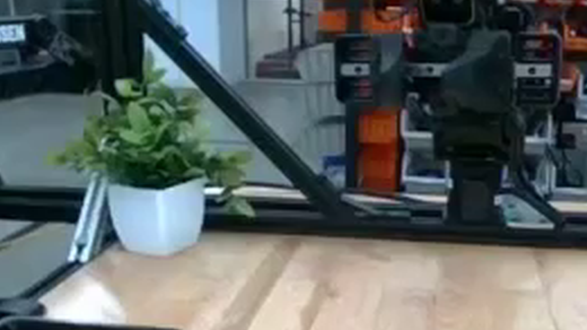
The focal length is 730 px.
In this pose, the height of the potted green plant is 14.4 centimetres.
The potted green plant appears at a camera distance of 64.7 centimetres.
